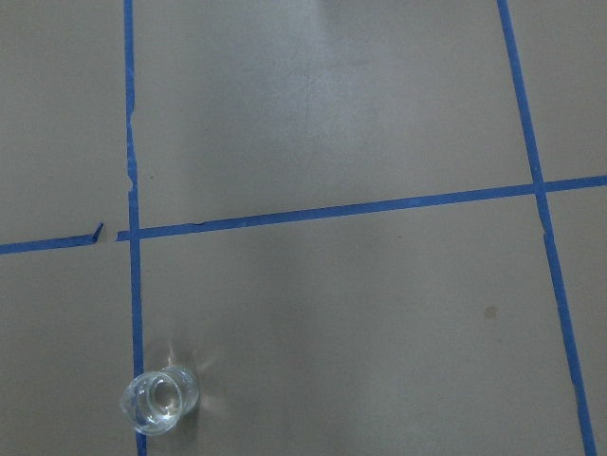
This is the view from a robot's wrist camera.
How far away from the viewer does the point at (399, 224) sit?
0.426 meters from the camera.

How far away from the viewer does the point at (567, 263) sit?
0.410 meters from the camera.

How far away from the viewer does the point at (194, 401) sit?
0.404 meters from the camera.

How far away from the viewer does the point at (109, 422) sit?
0.413 meters from the camera.

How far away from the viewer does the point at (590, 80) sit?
0.438 meters from the camera.

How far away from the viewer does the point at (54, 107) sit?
0.469 meters from the camera.

